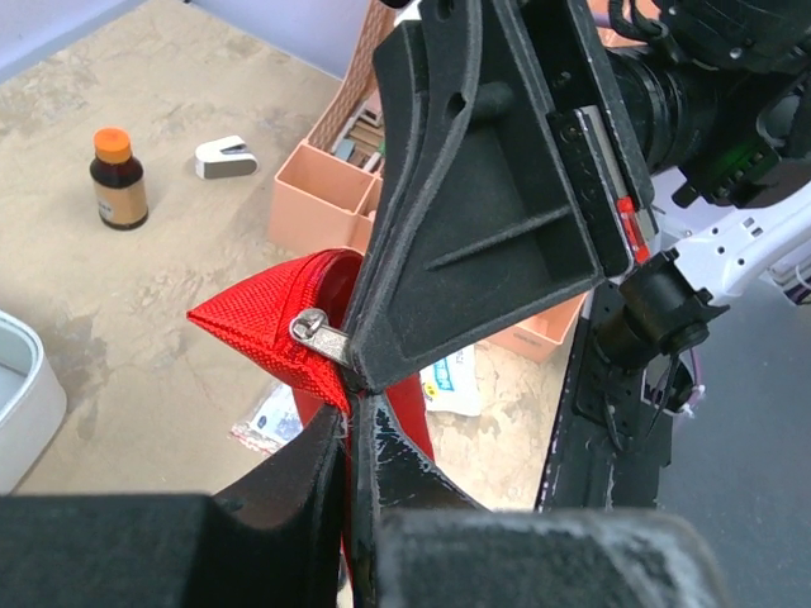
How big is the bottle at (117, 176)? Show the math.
Physical size ≈ 9.9 cm
Edges: (111, 128), (124, 229)
Size in pixels = √((124 − 111)² + (229 − 128)²) = 102 px
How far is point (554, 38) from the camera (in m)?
0.166
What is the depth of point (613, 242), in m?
0.156
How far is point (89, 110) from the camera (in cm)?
61.0
